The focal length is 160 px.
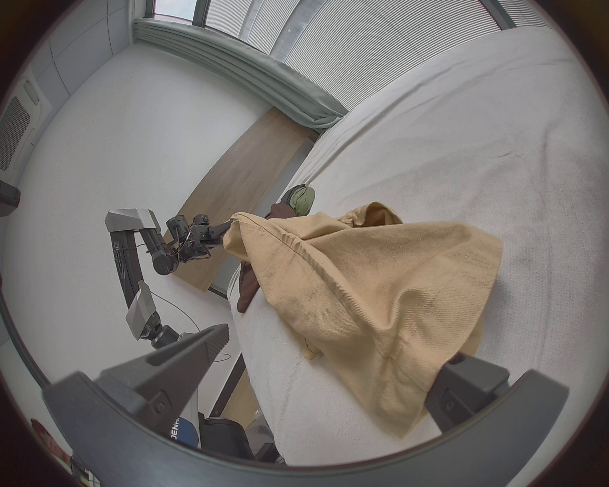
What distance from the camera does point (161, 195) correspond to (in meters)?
0.808

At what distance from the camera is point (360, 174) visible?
1.199 feet

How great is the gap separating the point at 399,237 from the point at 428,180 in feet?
0.475

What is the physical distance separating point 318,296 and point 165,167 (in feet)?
4.132

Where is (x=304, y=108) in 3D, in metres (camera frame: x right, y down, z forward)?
(-0.006, -1.020, 1.019)

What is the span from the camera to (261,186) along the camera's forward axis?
104.5 centimetres

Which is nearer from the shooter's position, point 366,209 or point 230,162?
point 366,209

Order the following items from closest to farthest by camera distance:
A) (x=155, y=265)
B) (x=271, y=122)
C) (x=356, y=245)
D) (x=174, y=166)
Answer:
(x=356, y=245) → (x=155, y=265) → (x=174, y=166) → (x=271, y=122)

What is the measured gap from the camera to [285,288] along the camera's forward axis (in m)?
0.184

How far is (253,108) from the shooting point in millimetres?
1059

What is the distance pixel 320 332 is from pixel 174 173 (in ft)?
4.039

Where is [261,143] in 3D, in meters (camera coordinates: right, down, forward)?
(-0.310, -0.724, 1.053)

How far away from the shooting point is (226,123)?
0.975m

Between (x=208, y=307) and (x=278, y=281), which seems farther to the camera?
(x=208, y=307)

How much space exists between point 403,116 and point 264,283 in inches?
20.38

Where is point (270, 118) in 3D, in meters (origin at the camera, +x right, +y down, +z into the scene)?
(-0.269, -0.982, 1.080)

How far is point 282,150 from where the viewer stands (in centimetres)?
111.8

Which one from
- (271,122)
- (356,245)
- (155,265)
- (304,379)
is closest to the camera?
(356,245)

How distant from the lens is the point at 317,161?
791 millimetres

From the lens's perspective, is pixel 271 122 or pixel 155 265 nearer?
pixel 155 265

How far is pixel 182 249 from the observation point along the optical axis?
38.5 centimetres

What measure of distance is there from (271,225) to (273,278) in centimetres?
8.1

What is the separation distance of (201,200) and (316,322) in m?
1.039
